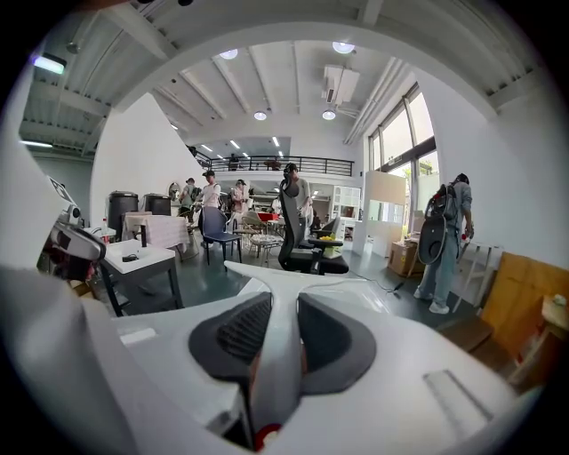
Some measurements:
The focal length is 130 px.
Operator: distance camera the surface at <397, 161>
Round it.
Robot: 309 centimeters.
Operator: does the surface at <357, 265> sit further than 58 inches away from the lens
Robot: Yes.
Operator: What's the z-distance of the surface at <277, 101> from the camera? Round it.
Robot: 476 centimeters.
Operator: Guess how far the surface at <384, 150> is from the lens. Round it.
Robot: 387 centimeters.
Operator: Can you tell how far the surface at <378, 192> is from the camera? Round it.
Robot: 259 centimeters.
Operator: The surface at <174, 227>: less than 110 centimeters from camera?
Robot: No.
